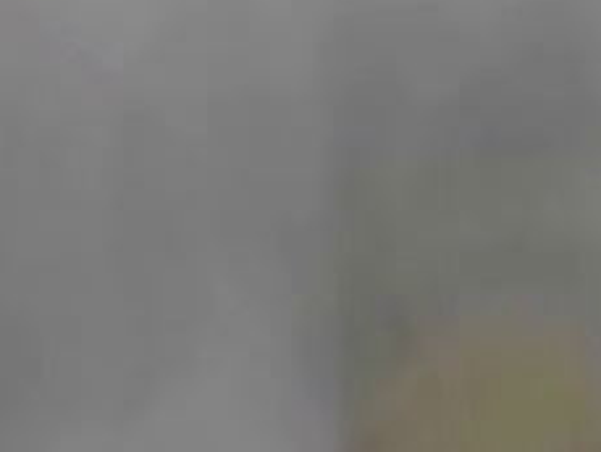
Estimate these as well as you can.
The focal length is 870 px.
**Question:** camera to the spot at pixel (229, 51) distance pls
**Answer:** approx. 22.3 cm

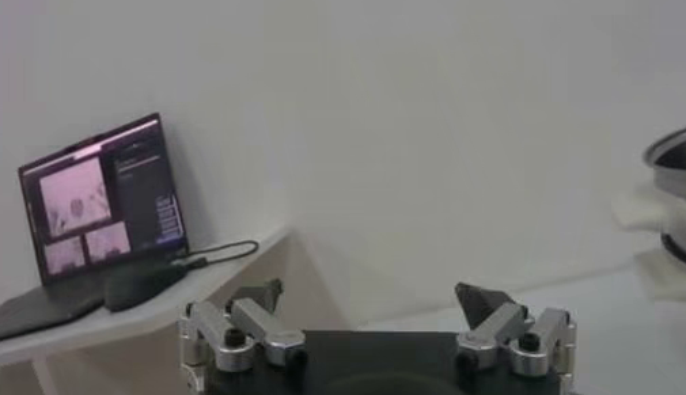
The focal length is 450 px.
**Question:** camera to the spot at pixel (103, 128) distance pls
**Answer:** approx. 91.7 cm

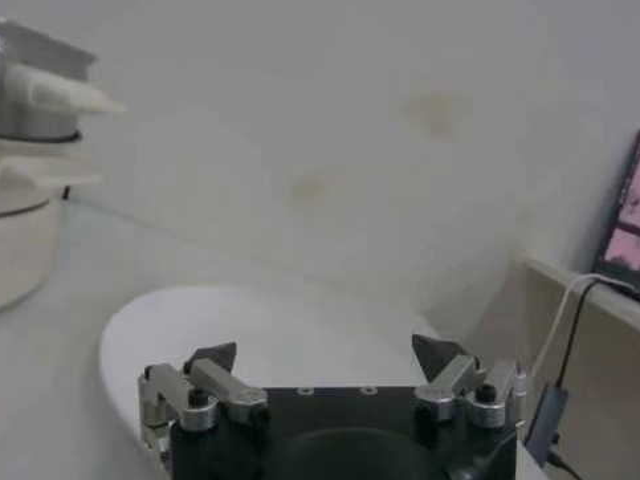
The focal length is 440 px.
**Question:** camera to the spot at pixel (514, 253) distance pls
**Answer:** approx. 75.9 cm

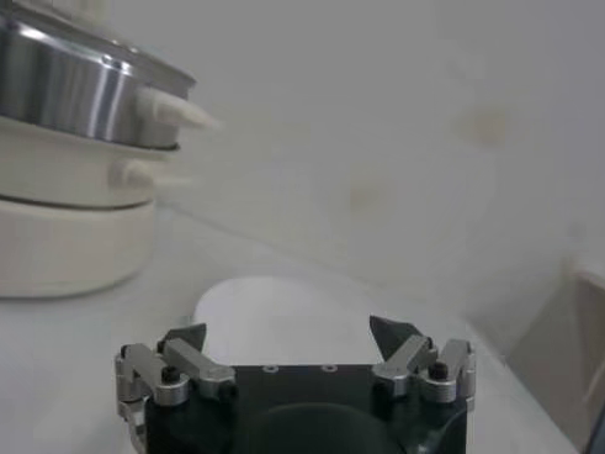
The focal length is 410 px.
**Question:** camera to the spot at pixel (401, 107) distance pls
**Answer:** approx. 68.4 cm

